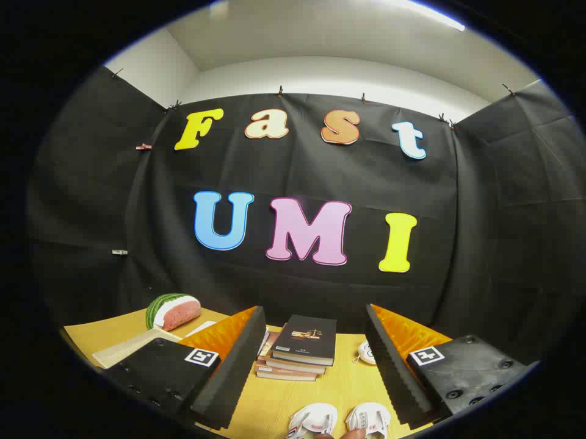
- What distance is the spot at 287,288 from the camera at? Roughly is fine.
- 34in
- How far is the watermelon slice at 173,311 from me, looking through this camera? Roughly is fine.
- 23in
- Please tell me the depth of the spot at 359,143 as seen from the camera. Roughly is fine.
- 37in
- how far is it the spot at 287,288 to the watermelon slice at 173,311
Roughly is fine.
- 21in
